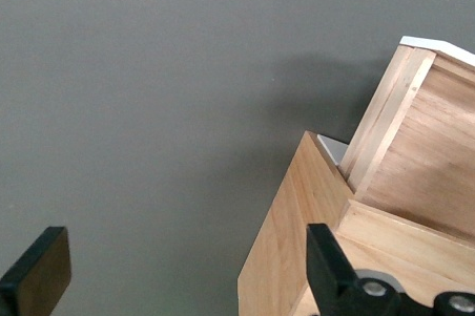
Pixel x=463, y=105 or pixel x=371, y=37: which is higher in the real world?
pixel x=463, y=105

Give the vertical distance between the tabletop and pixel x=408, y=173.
14.1 centimetres

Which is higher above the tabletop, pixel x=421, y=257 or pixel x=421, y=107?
pixel x=421, y=257

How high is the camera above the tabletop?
53.3 centimetres

